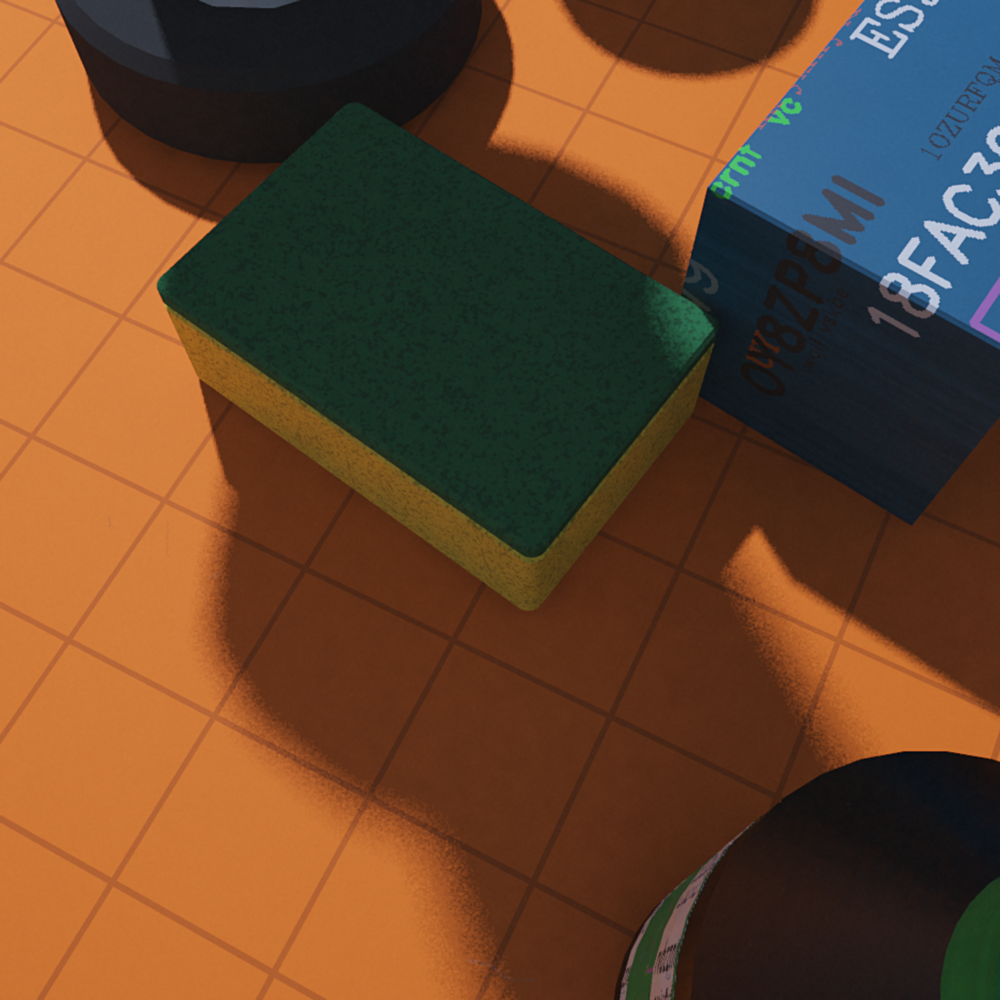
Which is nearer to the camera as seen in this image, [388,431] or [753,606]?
[388,431]

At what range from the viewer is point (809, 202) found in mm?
230

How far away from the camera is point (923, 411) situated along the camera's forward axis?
24.4cm

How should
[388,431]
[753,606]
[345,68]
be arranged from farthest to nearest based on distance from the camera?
[345,68], [753,606], [388,431]

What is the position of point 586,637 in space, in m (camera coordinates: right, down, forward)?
(0.020, 0.032, 0.269)

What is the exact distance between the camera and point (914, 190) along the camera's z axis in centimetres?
23.1

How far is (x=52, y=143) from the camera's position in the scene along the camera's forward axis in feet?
1.089

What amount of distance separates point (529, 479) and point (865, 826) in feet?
0.398

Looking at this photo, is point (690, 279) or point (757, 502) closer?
point (690, 279)

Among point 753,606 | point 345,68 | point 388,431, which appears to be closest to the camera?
point 388,431

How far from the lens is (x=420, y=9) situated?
1.006 feet

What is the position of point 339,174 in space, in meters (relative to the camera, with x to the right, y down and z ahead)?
(-0.039, -0.078, 0.276)

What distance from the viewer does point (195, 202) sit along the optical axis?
1.059 feet

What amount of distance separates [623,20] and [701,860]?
248 millimetres

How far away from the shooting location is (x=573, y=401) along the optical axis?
0.818 ft

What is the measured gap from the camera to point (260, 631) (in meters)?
0.269

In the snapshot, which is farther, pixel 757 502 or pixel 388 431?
pixel 757 502

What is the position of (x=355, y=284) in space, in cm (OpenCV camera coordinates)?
(-3.3, -4.9, 26.2)

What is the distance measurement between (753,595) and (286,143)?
6.92 inches

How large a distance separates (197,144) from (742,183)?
0.164 meters

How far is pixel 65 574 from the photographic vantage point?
0.276 m

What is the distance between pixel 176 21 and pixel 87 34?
25 mm
